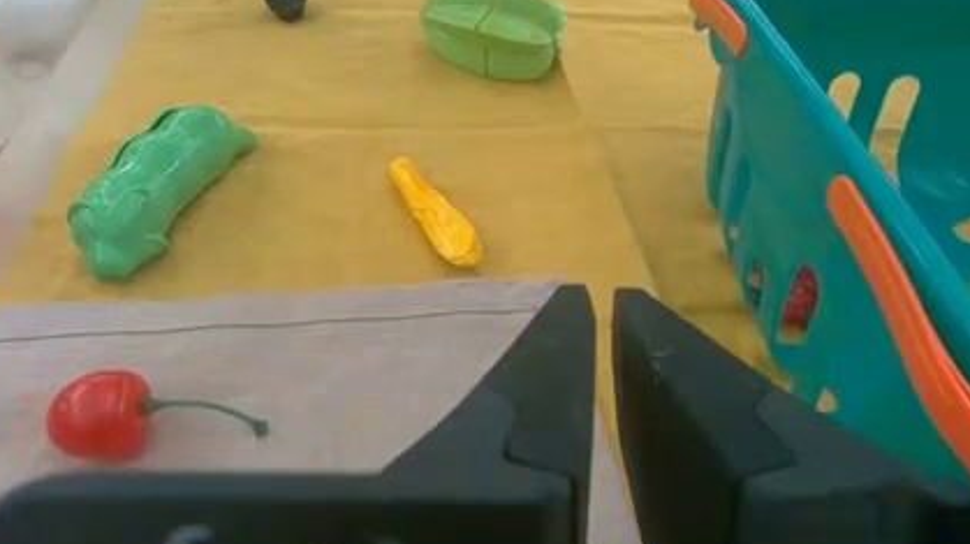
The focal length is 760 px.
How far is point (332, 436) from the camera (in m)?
0.219
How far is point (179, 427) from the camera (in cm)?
21.5
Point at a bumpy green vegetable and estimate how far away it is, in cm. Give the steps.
Pixel: (172, 160)
Edges: (117, 155), (180, 209)
Apparent size = √((180 - 117)² + (209 - 155)²) = 83 px
Actual size ≈ 2.9 cm
Depth = focal length · actual size / apparent size = 760 · 2.9 / 83 = 26.6 cm
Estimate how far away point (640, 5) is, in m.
0.451
